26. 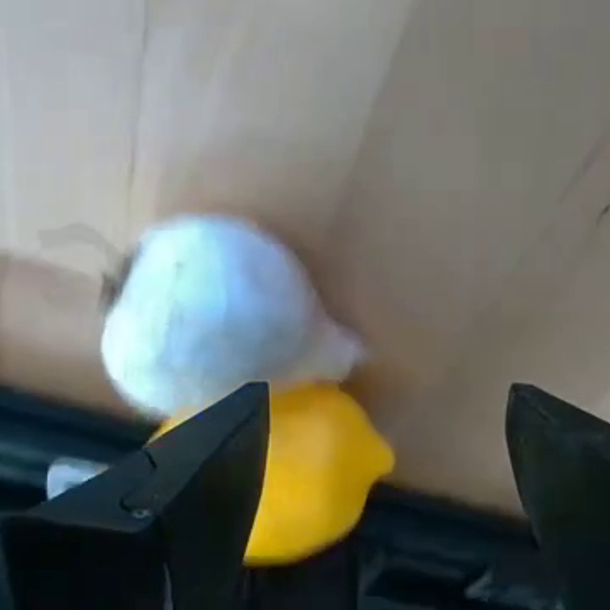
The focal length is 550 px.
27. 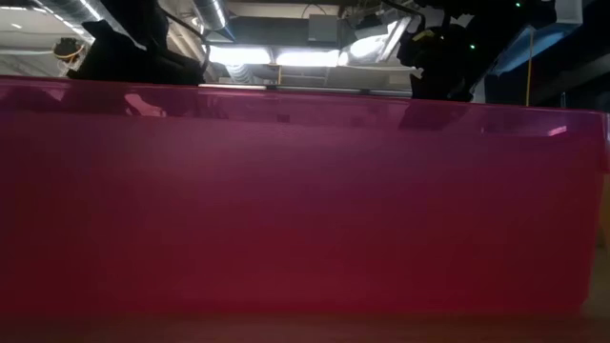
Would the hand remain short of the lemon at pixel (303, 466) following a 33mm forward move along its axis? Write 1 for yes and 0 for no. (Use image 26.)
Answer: 0
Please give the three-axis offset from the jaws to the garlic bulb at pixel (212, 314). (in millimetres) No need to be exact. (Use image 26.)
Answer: 35mm to the left; 19mm up; 1mm forward
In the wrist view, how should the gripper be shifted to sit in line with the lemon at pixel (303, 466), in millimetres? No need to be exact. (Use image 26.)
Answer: 20mm to the left; 28mm down
